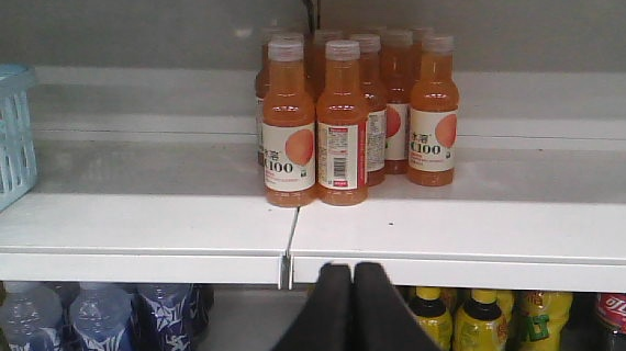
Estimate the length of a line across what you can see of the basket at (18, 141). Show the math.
True size ≈ 16.1 cm
Edge pixels: (18, 65), (18, 197)
Size in the image = 197 - 65 = 132 px
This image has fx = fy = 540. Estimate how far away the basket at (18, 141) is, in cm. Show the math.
Distance from the camera = focal length × true size / size in the image = 540 × 16.1 / 132 = 65.9 cm
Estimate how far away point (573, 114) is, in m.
0.86
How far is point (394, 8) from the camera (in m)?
0.82
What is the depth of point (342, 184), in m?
0.66
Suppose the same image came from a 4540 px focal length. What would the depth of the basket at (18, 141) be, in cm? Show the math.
Distance from the camera = focal length × true size / size in the image = 4540 × 16.1 / 132 = 553.7 cm
